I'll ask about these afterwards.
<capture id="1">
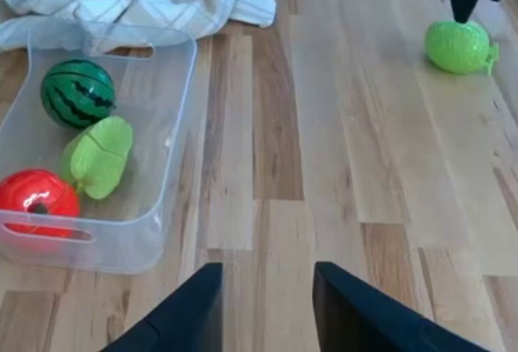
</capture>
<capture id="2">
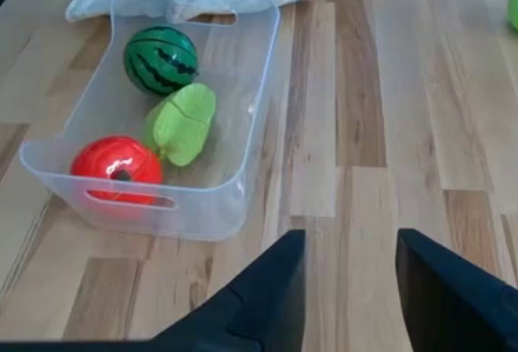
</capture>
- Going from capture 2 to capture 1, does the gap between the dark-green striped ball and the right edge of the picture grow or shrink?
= grow
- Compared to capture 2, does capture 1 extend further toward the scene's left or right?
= right
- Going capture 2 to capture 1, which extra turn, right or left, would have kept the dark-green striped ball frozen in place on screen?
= left
